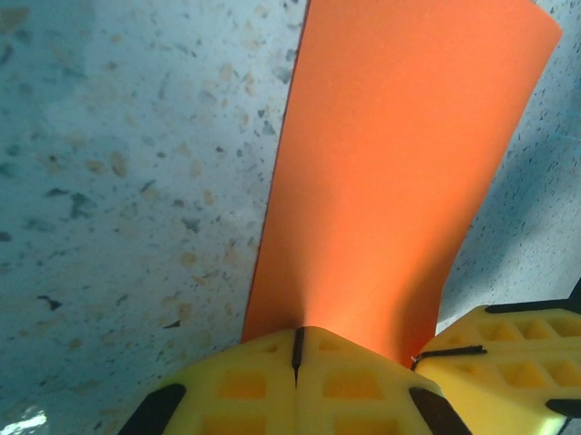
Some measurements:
Seen from the camera, point (562,297) lies further off than point (347,213) by about 353 mm.
The camera sees the orange paper seen at (399,163) at a depth of 92 mm.
The estimated depth of point (480,239) from the camera is 155 mm.
Measured from the camera, point (546,290) is 336 mm away.
